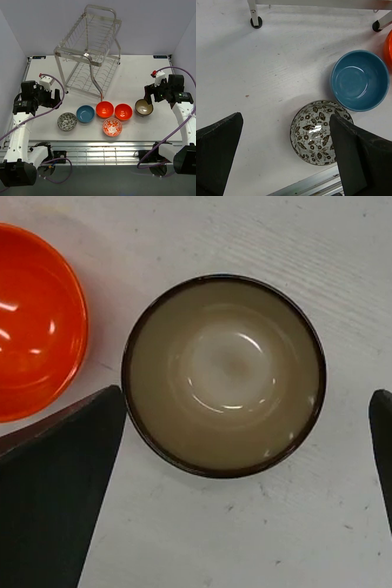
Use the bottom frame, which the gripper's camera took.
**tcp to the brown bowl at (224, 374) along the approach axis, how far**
For the fingertips to be even with the brown bowl at (224, 374), the arm must advance 9.7 centimeters.

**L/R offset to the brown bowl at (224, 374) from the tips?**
To be in line with the brown bowl at (224, 374), the fingertips should slide 2.1 centimeters to the left.

